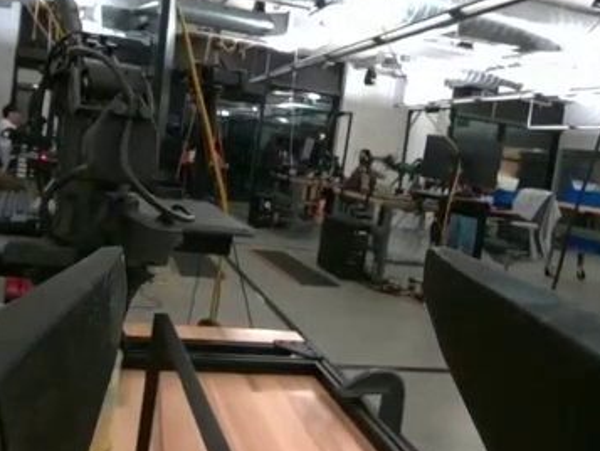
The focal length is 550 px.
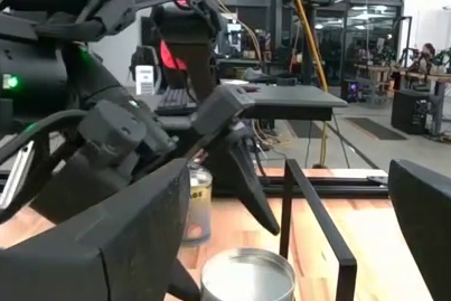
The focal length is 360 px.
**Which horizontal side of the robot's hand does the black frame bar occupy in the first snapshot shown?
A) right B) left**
B) left

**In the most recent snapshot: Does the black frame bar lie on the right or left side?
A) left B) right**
B) right

